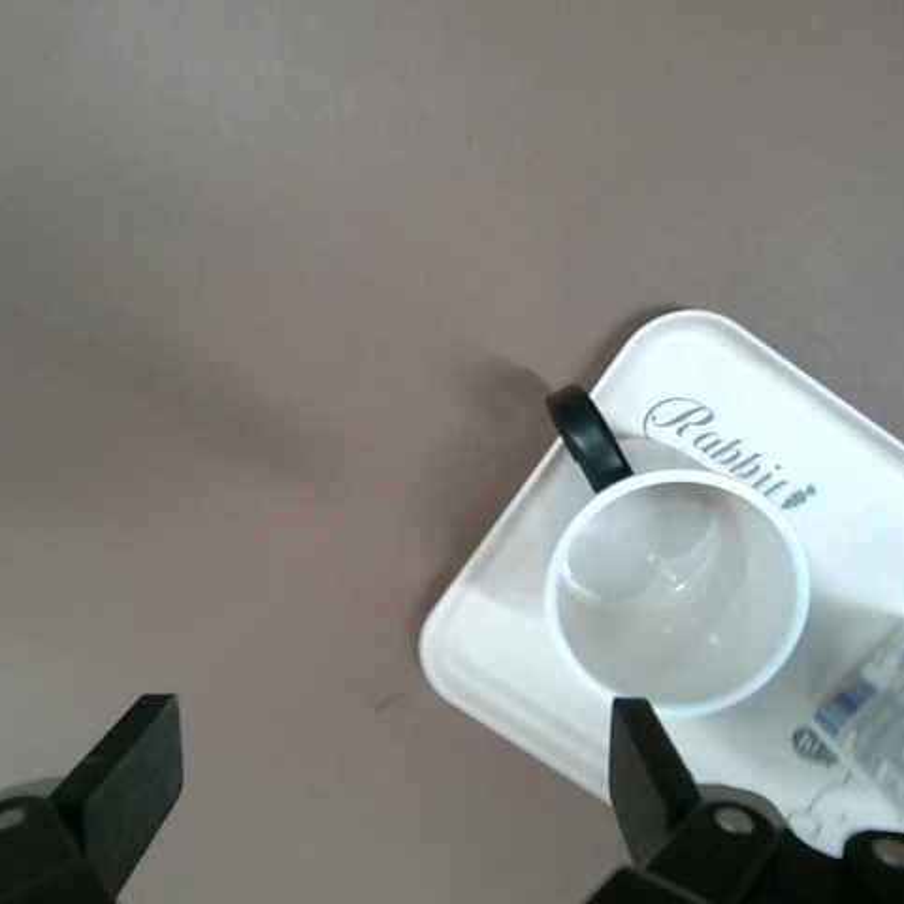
### Tell me if the gripper is on the right or left side of the tray near column 492, row 648 as shown in the photo.
(A) left
(B) right
A

### Would a person carrying the tray near column 492, row 648 over to the cup near column 680, row 592 have to move it toward the right or the left side of the photo?
(A) right
(B) left
A

### Determine whether a 100mm forward translation of the gripper moves the fingertips beyond the point level with the cup near column 680, row 592.
(A) No
(B) Yes
A

### Would the fingertips undershoot the level of the tray near column 492, row 648 were the gripper moved 100mm forward along its axis?
(A) Yes
(B) No
A

